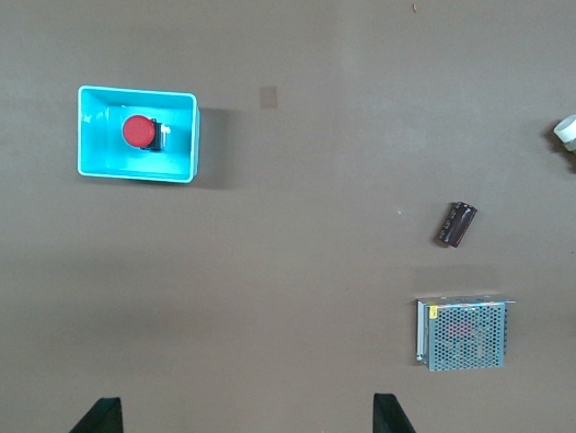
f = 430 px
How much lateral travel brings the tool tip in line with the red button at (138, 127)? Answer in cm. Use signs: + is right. -15.8
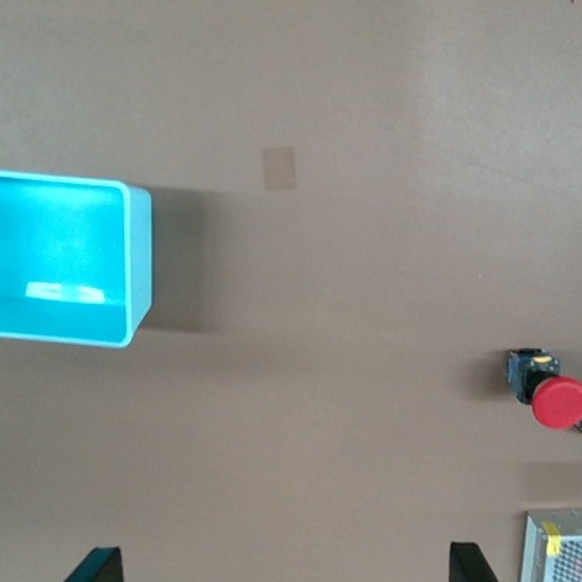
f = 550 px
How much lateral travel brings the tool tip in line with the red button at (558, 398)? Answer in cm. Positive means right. +17.1
